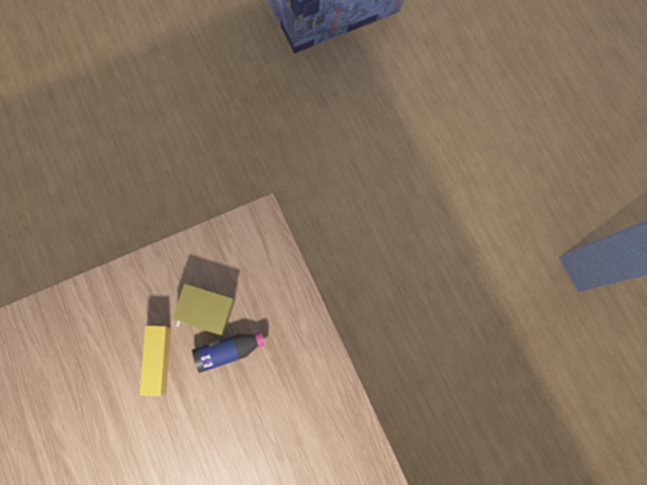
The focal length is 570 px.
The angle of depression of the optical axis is 76°.
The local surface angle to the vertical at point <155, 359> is 90°.
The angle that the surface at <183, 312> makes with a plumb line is 90°.
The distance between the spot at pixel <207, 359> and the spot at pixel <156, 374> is 104 millimetres.
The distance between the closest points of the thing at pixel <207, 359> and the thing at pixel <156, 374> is 50 millimetres.
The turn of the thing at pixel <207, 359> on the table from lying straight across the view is 20°.
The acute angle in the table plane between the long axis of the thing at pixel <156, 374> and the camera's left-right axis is 89°.
